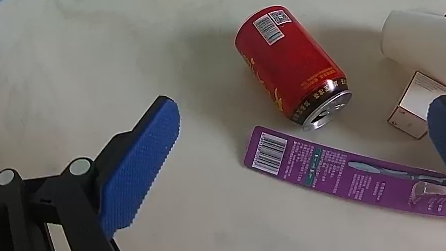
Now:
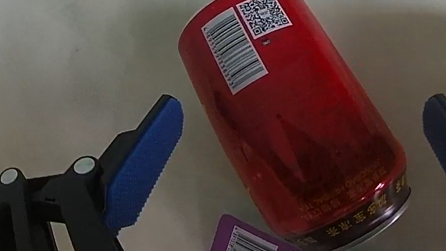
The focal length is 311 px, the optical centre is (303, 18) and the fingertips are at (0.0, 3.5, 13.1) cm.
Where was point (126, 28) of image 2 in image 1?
[181, 44]
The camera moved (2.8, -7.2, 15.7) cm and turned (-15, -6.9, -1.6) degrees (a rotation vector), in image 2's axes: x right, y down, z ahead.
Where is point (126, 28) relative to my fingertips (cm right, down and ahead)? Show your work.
In image 1: (181, 44)
Lens distortion: too large to triangulate
Depth by eye ≈ 19.3 cm
Right of the camera ≈ -12.5 cm
Down from the camera ≈ 0.7 cm
Offset = (right, down, depth) − fingertips = (-12.5, 0.7, 19.3) − (0.0, 3.5, 13.1) = (-12.5, -2.8, 6.2) cm
Between the fingers? no
